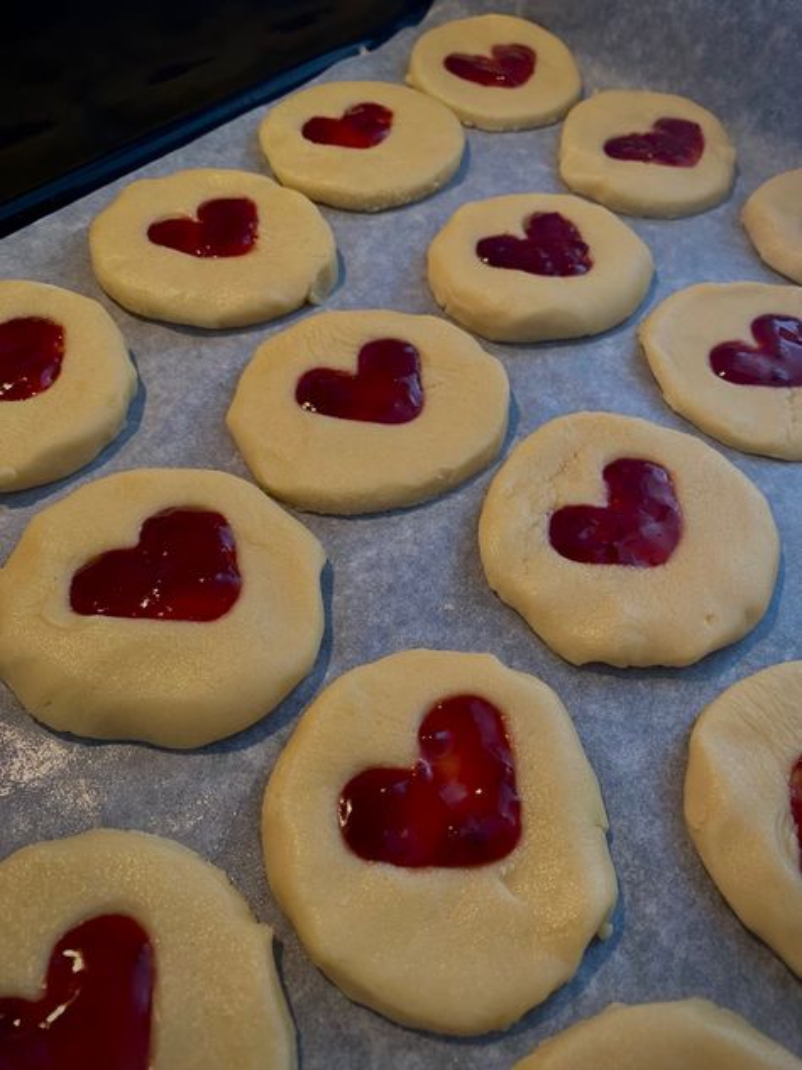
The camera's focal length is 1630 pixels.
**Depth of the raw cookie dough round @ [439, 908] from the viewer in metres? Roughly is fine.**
The raw cookie dough round @ [439, 908] sits about 0.27 m away.

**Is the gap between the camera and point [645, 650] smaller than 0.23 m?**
Nope

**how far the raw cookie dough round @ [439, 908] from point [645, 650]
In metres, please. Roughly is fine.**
Straight line: 0.07 m.

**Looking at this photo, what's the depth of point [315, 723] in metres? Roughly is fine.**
About 0.29 m.

